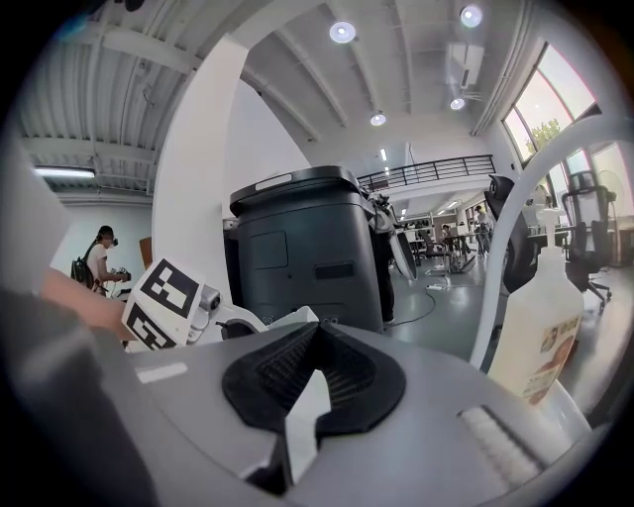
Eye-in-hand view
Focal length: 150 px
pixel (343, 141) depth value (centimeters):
506
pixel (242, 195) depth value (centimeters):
46
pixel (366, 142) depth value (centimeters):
480
